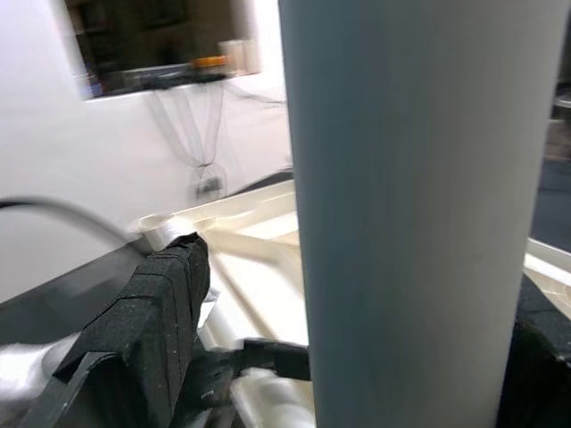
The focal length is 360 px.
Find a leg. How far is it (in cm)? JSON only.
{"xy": [419, 205], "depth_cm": 4.6}
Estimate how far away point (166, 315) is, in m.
0.071
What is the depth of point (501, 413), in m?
0.066
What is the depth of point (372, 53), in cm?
4.1
